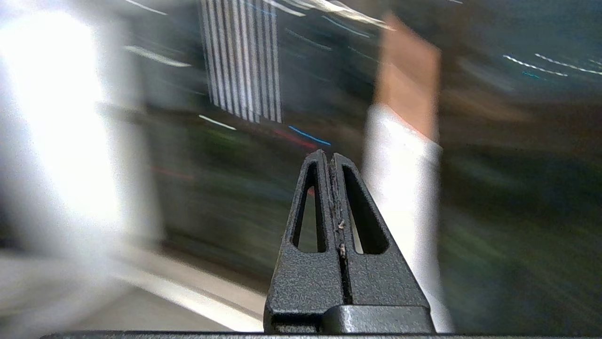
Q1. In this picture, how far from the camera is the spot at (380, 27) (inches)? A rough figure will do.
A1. 33 in, roughly.

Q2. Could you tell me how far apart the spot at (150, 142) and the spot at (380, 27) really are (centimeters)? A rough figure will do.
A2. My estimate is 119 cm.

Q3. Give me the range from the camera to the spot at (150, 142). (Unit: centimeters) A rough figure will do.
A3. It's about 148 cm away.

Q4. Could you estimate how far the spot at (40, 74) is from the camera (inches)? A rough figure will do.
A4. It's about 52 in away.

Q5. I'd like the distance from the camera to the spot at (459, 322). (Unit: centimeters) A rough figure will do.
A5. That's 104 cm.

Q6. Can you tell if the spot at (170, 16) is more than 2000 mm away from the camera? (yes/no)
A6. No

